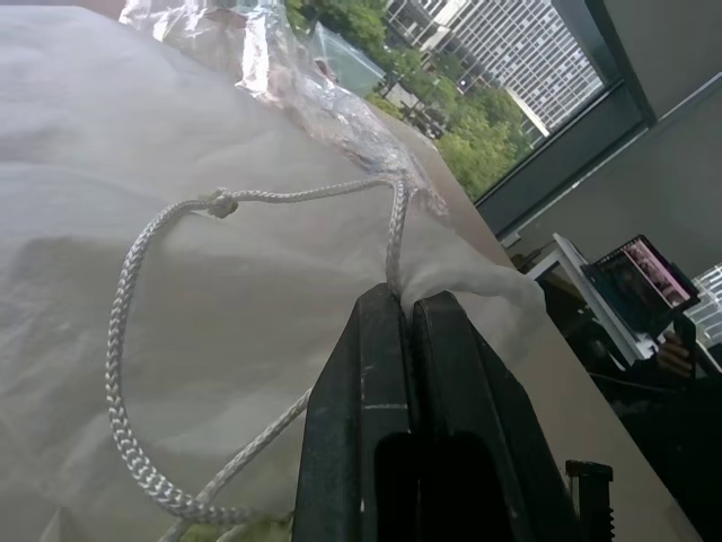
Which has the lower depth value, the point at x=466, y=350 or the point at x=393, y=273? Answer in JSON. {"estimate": "point at x=466, y=350"}
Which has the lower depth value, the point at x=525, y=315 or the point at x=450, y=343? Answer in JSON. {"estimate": "point at x=450, y=343"}
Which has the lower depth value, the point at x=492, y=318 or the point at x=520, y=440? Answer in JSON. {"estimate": "point at x=520, y=440"}
